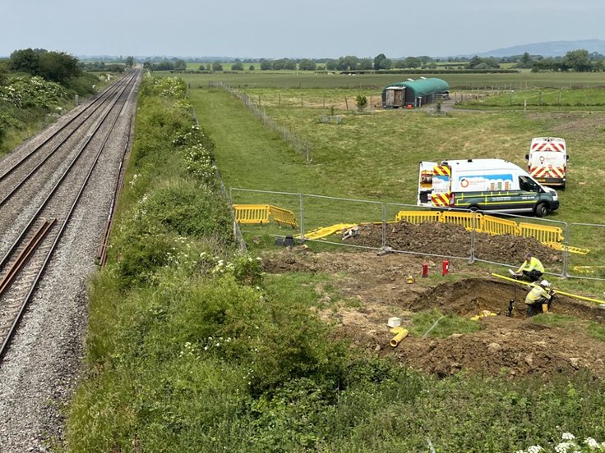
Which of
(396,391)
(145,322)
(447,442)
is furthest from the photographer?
(145,322)

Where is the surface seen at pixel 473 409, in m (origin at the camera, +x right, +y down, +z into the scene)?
(2.41, 2.60, 8.84)

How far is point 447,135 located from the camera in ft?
153

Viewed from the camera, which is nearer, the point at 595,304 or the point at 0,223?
the point at 595,304

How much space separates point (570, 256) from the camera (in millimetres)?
20097

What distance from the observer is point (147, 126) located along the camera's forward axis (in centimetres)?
3924

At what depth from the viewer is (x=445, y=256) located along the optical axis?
19892 millimetres

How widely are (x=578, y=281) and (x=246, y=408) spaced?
1200 centimetres

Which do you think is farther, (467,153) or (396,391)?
(467,153)

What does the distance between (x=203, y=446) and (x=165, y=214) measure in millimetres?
12342

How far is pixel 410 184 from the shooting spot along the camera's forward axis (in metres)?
31.4

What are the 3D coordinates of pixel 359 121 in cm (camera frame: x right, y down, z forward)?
(511, -953, 5541)

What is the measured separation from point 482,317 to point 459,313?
34.2 inches

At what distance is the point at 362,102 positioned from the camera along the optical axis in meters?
62.4

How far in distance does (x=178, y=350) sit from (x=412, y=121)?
4587 centimetres

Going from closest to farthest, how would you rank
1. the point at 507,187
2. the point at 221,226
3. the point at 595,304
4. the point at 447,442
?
1. the point at 447,442
2. the point at 595,304
3. the point at 221,226
4. the point at 507,187

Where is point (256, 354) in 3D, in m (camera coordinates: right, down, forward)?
(-0.81, 2.27, 10.82)

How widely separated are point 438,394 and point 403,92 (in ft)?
194

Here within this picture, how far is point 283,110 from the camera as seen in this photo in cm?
6502

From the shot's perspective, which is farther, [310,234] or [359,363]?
[310,234]

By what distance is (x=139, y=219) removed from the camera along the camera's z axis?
1986 cm

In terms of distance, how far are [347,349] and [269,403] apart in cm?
218

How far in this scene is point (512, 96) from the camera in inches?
3016
